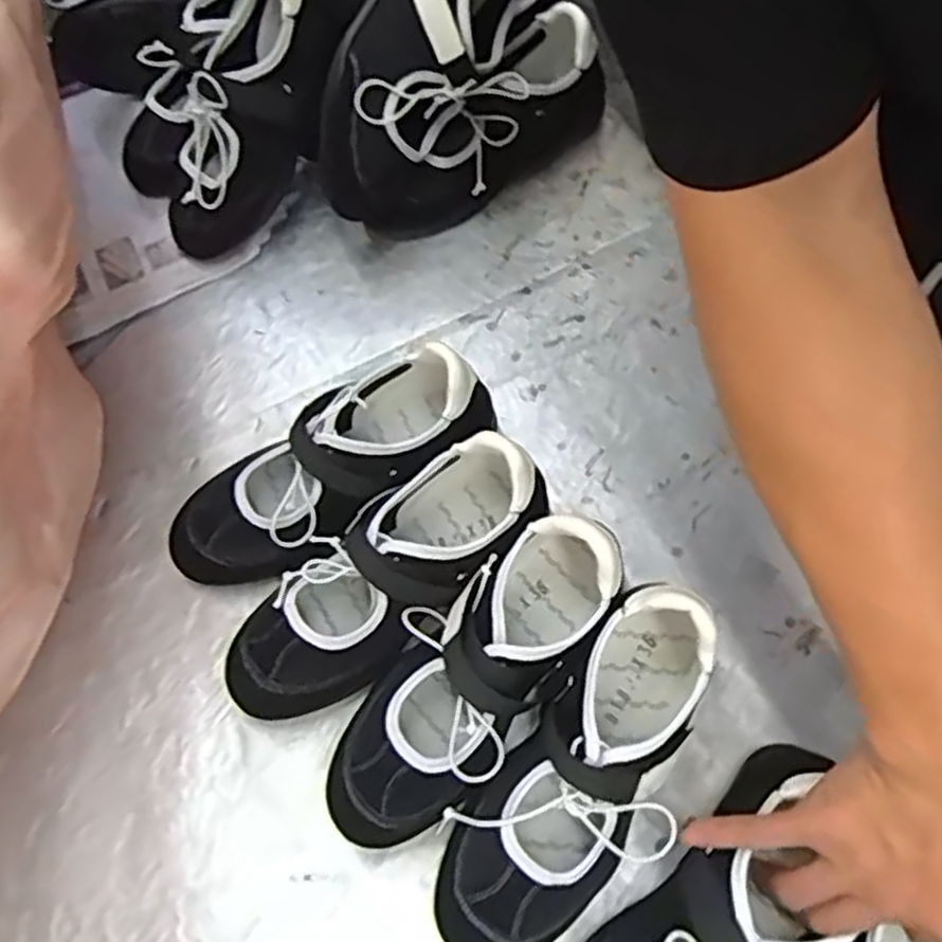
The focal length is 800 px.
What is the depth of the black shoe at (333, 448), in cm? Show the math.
Edges: (179, 571), (472, 366)
True span parallel to the image plane ≈ 23.8 cm
Span in the image = √((472 - 179)² + (571 - 366)²) = 358 px
Distance = focal length × true span / span in the image = 800 × 23.8 / 358 = 53.2 cm
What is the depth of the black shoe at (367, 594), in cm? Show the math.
Edges: (243, 712), (517, 444)
True span parallel to the image plane ≈ 24.0 cm
Span in the image = √((517 - 243)² + (712 - 444)²) = 383 px
Distance = focal length × true span / span in the image = 800 × 24.0 / 383 = 50.1 cm
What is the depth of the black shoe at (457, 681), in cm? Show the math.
Edges: (612, 532), (344, 837)
True span parallel to the image plane ≈ 24.2 cm
Span in the image = √((612 - 344)² + (837 - 532)²) = 406 px
Distance = focal length × true span / span in the image = 800 × 24.2 / 406 = 47.7 cm
